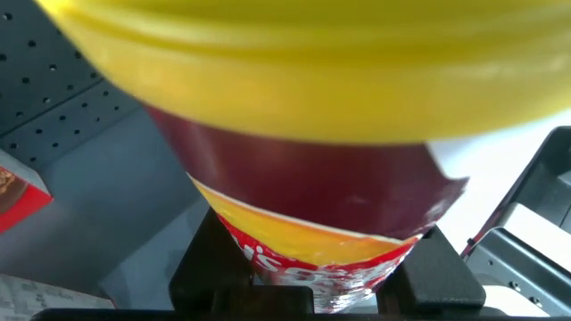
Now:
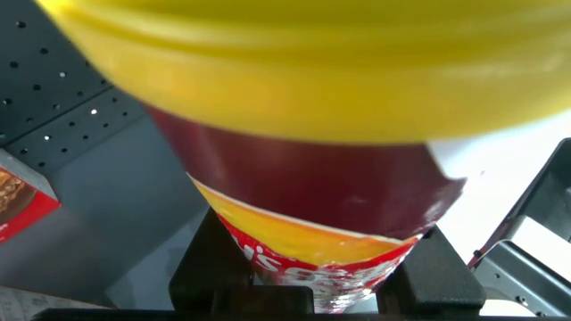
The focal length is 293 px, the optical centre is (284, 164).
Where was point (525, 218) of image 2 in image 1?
[517, 205]
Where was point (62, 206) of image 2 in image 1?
[55, 200]
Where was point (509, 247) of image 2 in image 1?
[502, 234]
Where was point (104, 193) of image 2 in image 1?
[97, 186]
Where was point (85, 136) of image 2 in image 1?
[76, 131]
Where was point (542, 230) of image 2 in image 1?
[535, 217]
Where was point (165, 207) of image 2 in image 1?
[158, 199]
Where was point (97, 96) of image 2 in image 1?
[88, 90]
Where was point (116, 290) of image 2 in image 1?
[110, 281]
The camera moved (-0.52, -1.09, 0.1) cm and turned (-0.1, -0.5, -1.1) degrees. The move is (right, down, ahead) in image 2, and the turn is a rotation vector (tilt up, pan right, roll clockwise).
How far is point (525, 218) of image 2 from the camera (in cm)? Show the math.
Match in image 1: (517, 205)
Lens distortion: small
Without the rotation = (517, 205) rotated by (0.1, 0.5, 1.1) degrees = (520, 209)
Parallax in y = 209 - 218 = -9 px, too small to triangulate
Depth: about 38.8 cm
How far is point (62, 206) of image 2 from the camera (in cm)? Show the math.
Match in image 1: (55, 200)
Lens distortion: small
Without the rotation = (55, 200) rotated by (0.1, 0.5, 1.1) degrees = (58, 195)
Parallax in y = 195 - 206 = -11 px
Pixels from centre = 195 - 164 = 31 px
Depth = (focal length * move down - pixels from centre * move ahead) / parallax = (293 * (-1.09) - 31 * 0.1) / (-11) = (-319.37 - 3.1) / (-11) = -322.47 / (-11) = 29.3 cm
